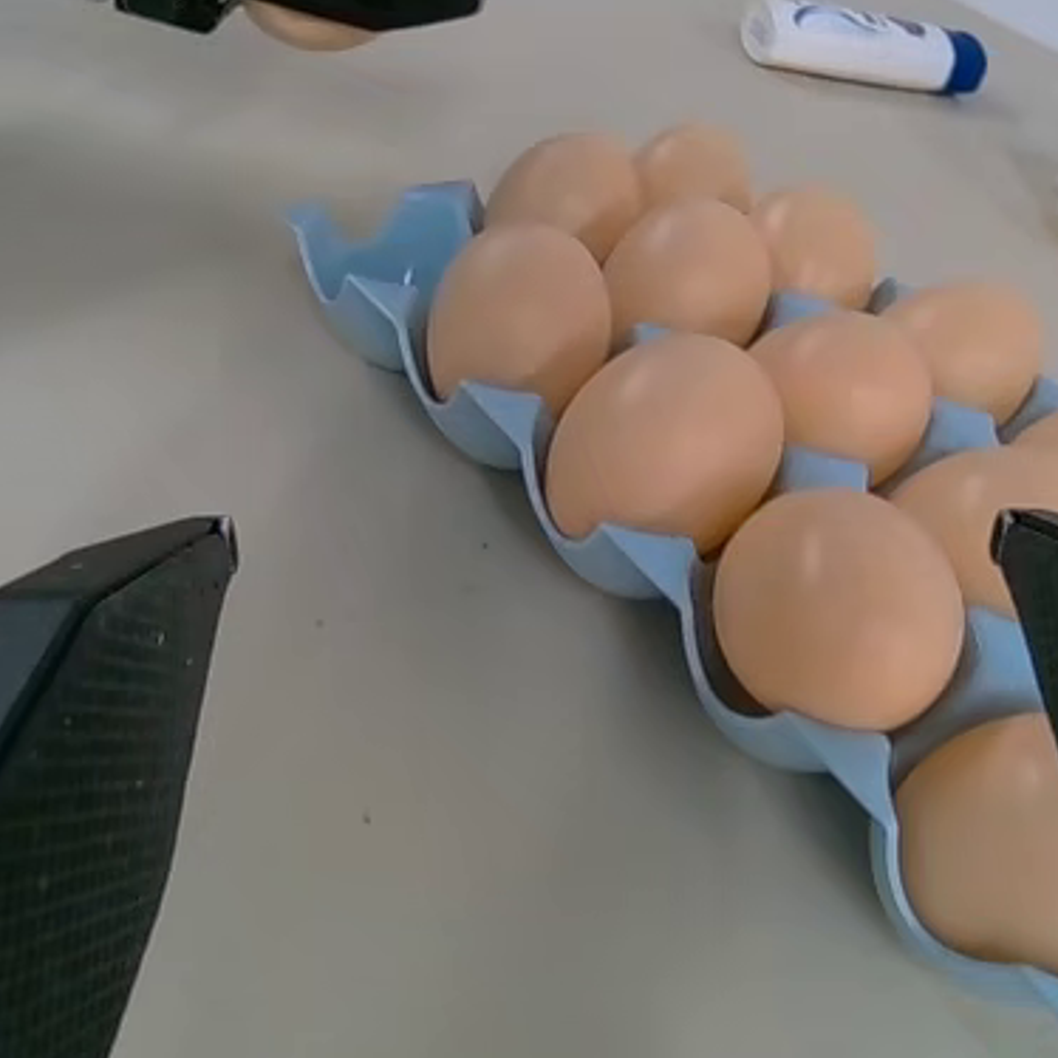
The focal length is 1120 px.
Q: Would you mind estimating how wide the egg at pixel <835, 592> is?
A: 42mm
